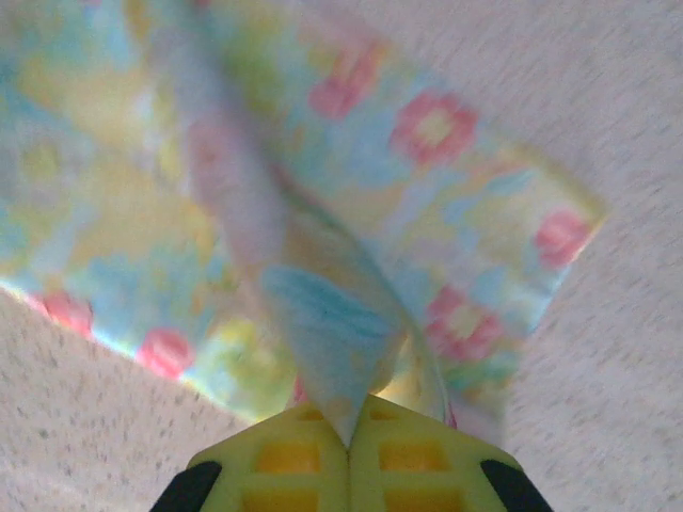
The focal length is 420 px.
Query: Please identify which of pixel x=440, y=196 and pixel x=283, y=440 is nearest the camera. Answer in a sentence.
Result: When pixel x=440, y=196 and pixel x=283, y=440 are compared by distance to the camera, the closer is pixel x=283, y=440.
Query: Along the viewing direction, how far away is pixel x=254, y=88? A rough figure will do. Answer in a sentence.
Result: Pixel x=254, y=88 appears at a camera distance of 25 cm.
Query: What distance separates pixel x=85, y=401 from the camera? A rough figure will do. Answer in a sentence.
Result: The estimated depth of pixel x=85, y=401 from the camera is 22 cm.
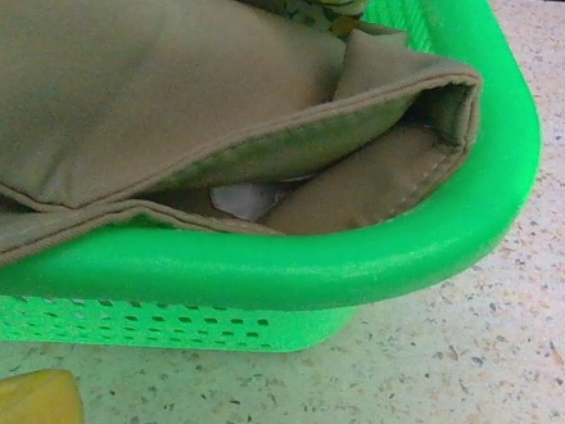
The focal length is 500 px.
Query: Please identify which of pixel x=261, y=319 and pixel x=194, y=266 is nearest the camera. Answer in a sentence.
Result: When pixel x=261, y=319 and pixel x=194, y=266 are compared by distance to the camera, the closer is pixel x=194, y=266.
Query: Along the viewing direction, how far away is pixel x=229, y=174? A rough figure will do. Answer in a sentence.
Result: Pixel x=229, y=174 appears at a camera distance of 11 cm.
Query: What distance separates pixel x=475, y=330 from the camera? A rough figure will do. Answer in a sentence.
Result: The estimated depth of pixel x=475, y=330 from the camera is 19 cm.
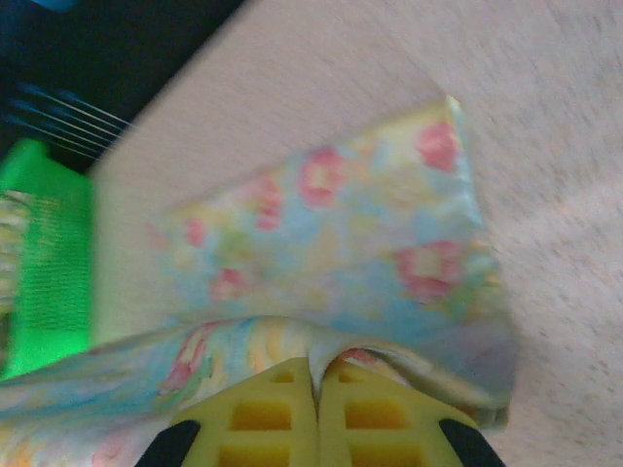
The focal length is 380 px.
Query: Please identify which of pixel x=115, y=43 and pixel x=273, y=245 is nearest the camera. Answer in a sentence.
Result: When pixel x=115, y=43 and pixel x=273, y=245 are compared by distance to the camera, the closer is pixel x=273, y=245.
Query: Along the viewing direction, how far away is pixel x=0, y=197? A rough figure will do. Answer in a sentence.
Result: Pixel x=0, y=197 appears at a camera distance of 62 cm.
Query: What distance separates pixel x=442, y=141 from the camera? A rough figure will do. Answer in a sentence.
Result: The estimated depth of pixel x=442, y=141 from the camera is 26 cm.
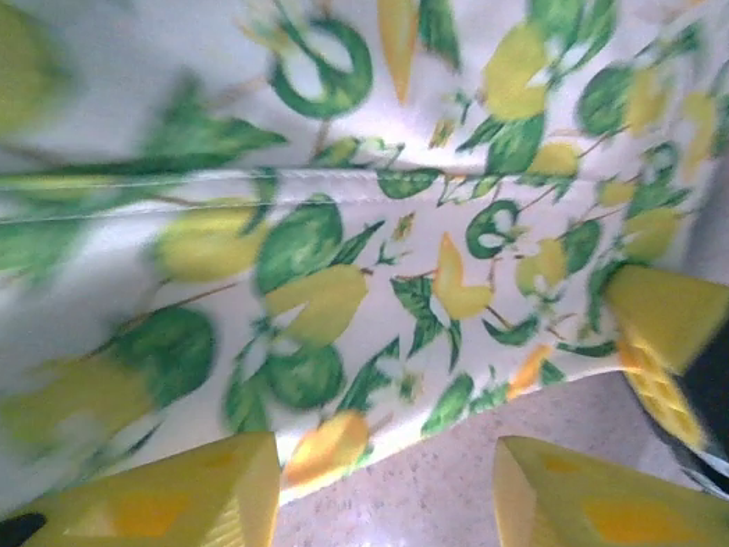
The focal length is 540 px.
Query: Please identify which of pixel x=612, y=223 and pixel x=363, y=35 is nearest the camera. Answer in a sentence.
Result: When pixel x=612, y=223 and pixel x=363, y=35 are compared by distance to the camera, the closer is pixel x=363, y=35.
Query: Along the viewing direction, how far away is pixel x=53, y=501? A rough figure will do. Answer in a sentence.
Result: Pixel x=53, y=501 appears at a camera distance of 7 cm.
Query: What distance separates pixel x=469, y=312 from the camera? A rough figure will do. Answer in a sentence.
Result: The estimated depth of pixel x=469, y=312 from the camera is 15 cm.
